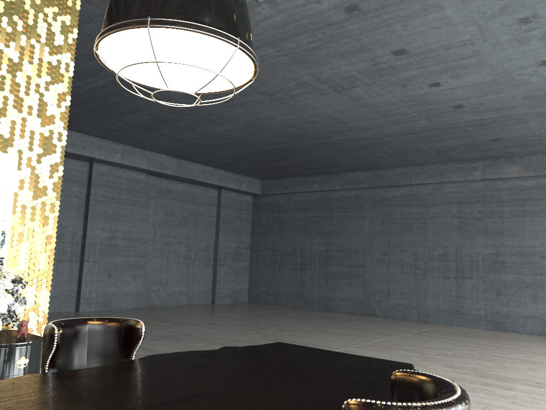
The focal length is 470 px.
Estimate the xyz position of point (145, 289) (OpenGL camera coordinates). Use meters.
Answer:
(-3.65, -2.55, -13.58)

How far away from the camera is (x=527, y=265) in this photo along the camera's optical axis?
11533 mm

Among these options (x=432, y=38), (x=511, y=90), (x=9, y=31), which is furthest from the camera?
(x=511, y=90)

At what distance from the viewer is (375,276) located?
45.7ft

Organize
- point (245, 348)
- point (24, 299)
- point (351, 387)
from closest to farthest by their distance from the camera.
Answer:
point (351, 387) → point (245, 348) → point (24, 299)

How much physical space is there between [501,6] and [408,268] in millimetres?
9188

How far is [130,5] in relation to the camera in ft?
5.21

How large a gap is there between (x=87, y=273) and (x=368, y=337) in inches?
281

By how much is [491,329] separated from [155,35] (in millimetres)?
12115

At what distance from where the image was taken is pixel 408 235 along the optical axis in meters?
13.5

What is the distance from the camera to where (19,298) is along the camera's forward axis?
157 inches

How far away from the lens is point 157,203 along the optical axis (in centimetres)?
1404

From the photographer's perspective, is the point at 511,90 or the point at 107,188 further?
the point at 107,188

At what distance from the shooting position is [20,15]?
14.7 feet

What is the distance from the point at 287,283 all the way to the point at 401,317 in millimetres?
4047

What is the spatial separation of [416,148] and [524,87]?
4144mm

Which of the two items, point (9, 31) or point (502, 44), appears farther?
point (502, 44)

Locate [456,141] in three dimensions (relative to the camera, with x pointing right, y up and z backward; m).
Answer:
(4.17, 1.33, -10.74)

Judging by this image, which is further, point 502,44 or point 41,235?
point 502,44

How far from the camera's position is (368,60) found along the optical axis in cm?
672

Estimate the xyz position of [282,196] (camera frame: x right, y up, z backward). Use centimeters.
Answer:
(32, 14, -1645)

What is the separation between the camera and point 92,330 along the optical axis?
2.48m

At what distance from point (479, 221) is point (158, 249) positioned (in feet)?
29.4
